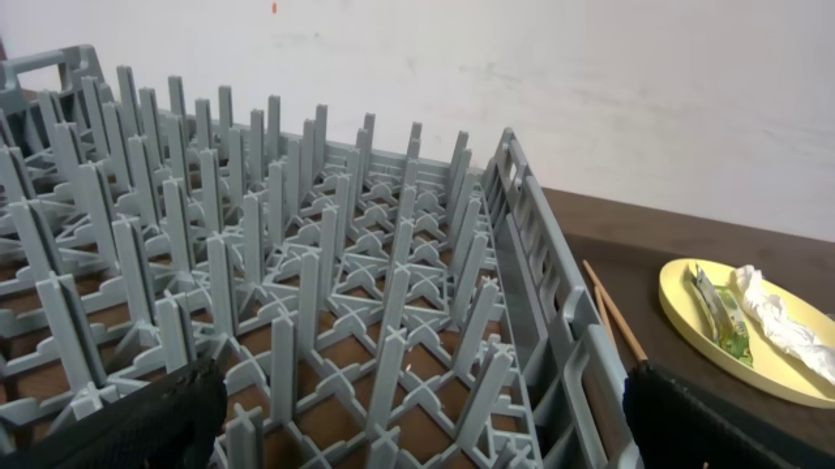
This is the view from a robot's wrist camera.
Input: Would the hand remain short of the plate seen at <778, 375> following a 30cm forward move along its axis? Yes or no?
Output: No.
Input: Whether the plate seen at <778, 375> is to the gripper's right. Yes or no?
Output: Yes.
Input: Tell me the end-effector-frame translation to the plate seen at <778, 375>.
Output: 30.8cm to the right / 19.6cm down / 20.1cm forward.
